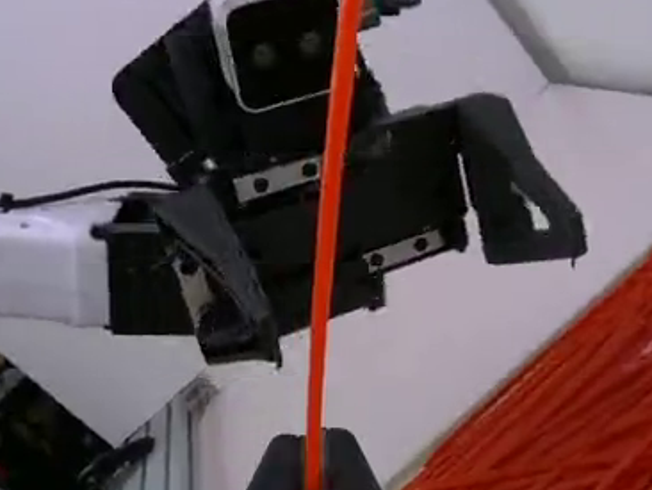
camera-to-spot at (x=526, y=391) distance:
54.6 centimetres
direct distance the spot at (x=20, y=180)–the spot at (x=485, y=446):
63.1 centimetres
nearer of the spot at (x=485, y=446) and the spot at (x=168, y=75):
the spot at (x=168, y=75)
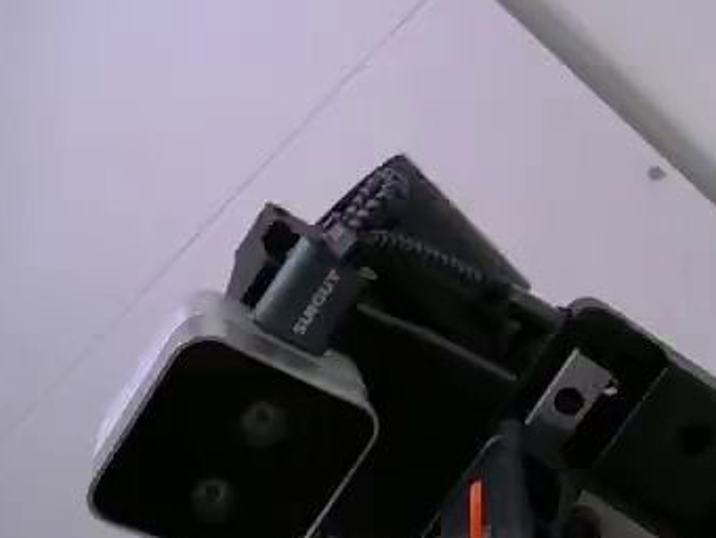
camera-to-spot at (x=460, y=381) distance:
17.5 centimetres
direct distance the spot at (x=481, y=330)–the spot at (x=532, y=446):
6.6 centimetres
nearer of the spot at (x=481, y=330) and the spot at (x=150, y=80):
the spot at (x=481, y=330)
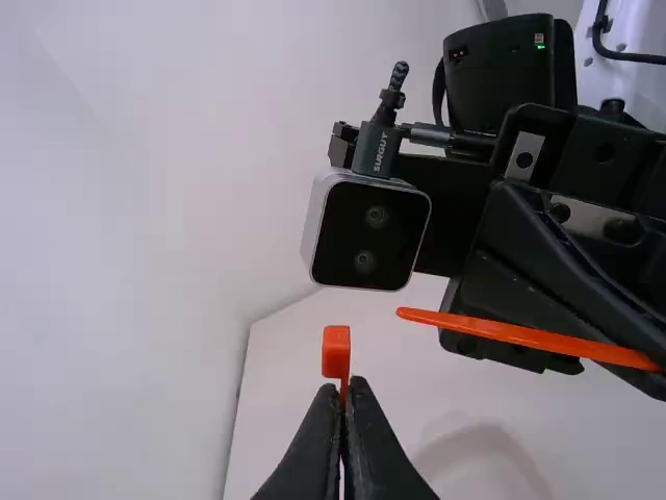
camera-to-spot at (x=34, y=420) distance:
40.8 centimetres
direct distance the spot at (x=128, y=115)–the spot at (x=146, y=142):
5.9 centimetres
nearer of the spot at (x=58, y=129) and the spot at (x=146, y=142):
the spot at (x=58, y=129)
